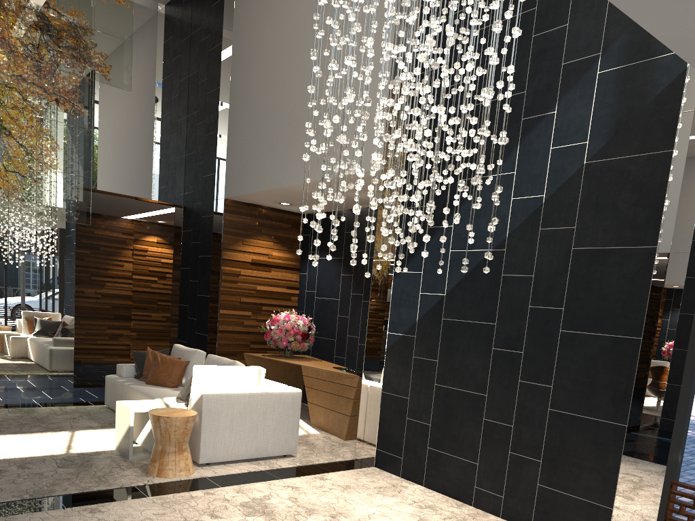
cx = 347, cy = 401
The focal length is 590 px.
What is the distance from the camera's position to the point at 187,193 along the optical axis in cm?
881

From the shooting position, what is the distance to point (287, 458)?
18.6 ft

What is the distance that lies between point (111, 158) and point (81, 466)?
17.3 ft

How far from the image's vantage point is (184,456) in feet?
15.9

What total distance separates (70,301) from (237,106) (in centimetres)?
350

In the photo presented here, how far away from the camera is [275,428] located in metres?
5.53

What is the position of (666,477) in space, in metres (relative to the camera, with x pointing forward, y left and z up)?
(3.50, -1.91, -0.46)

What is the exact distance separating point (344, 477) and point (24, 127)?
5.52 meters

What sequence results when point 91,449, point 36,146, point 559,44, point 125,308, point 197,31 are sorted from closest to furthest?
1. point 559,44
2. point 91,449
3. point 36,146
4. point 197,31
5. point 125,308

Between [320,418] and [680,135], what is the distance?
4.71 meters

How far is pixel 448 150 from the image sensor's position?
3.67 m

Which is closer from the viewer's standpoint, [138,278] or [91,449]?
[91,449]

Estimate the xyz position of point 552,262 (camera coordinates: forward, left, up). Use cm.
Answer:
(410, -144, 97)

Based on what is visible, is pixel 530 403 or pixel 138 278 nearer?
pixel 530 403

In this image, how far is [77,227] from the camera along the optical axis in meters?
10.7

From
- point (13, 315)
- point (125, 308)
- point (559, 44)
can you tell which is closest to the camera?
point (559, 44)

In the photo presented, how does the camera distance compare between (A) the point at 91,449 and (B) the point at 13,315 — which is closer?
(A) the point at 91,449

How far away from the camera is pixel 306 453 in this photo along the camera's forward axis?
5919mm

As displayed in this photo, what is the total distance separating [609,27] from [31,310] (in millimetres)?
7363

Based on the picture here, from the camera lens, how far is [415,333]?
17.0 ft

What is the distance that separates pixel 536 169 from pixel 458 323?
4.16 feet

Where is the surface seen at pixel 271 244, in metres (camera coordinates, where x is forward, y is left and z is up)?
(8.45, 1.10, 2.26)

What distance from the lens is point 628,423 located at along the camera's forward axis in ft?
12.2
